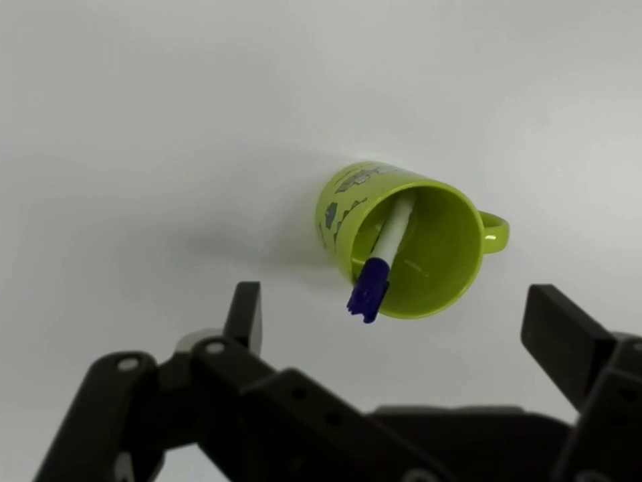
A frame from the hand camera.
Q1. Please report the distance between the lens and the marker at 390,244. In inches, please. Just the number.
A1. 11.8

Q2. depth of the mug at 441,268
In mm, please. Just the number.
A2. 318

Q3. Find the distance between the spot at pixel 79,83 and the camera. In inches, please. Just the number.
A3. 11.9

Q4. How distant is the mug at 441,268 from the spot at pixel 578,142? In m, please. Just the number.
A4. 0.167

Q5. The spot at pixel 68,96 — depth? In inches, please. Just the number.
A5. 12.0

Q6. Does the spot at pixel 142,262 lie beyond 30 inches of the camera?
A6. no

